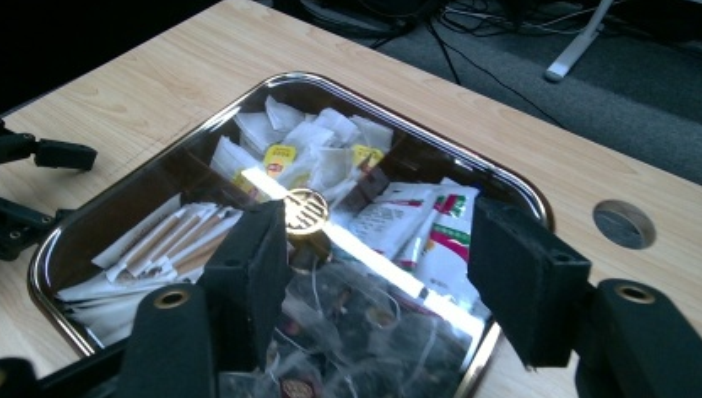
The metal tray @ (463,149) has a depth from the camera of 10.6 in.
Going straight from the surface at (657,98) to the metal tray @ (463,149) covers 64.0 in.
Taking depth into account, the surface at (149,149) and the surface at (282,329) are 9.5 in apart.
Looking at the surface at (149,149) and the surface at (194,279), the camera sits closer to the surface at (194,279).
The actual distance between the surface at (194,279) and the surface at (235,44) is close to 13.2 in.
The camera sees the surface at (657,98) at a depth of 55.6 in.
